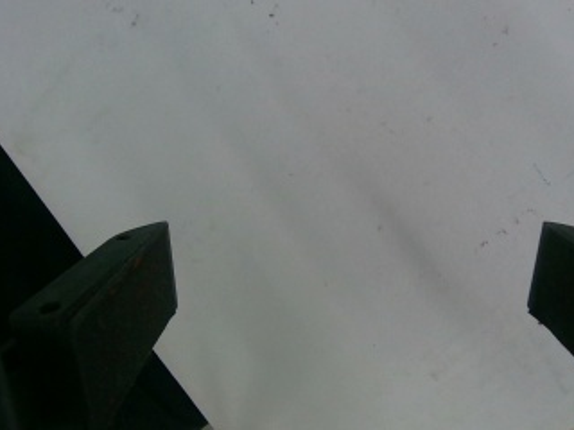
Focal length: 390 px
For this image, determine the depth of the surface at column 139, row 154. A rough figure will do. The distance from the camera to the surface at column 139, row 154 is 24cm.
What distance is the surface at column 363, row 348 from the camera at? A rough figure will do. The surface at column 363, row 348 is at a depth of 23cm.
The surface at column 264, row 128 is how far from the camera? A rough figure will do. The distance from the camera to the surface at column 264, row 128 comes out to 23cm.
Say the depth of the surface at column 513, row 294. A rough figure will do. The surface at column 513, row 294 lies at roughly 21cm from the camera.
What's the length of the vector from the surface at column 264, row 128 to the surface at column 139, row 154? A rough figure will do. Measured in 3D, the distance from the surface at column 264, row 128 to the surface at column 139, row 154 is 8cm.
